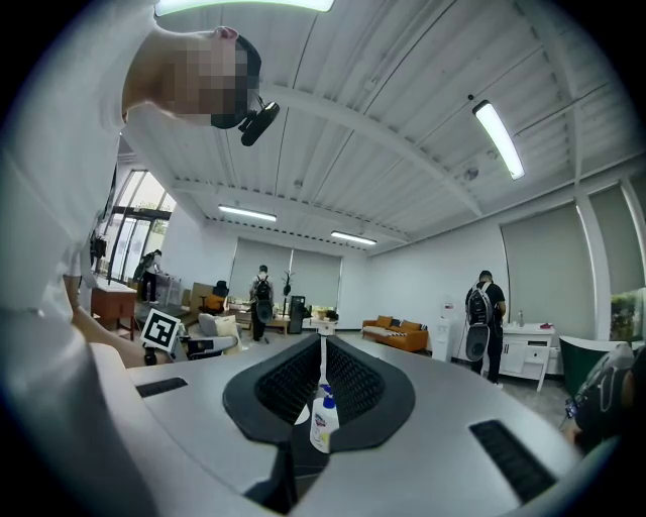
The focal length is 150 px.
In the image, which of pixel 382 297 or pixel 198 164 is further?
pixel 382 297

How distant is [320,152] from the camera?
1.70 meters

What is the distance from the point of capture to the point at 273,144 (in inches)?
62.82

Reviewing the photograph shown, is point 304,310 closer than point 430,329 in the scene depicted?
No

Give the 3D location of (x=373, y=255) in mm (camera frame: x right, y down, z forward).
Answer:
(1664, -126, 5079)

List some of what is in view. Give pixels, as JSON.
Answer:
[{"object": "distant soap bottle", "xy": [323, 425]}]

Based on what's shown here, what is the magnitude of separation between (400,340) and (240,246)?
476.2 centimetres

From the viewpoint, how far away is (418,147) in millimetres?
1387

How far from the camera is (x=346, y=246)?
5.22m

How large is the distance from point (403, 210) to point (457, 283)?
70.40 inches

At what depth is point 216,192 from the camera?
2.34 m

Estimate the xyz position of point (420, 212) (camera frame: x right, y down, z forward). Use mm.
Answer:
(1865, -925, 2647)

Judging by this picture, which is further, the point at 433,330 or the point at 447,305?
the point at 433,330

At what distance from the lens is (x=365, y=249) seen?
210.06 inches

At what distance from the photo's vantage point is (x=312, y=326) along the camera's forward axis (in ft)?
14.16

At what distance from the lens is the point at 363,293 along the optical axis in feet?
16.47

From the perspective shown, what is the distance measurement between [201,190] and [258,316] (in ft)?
8.87

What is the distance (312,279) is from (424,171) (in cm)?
400.3
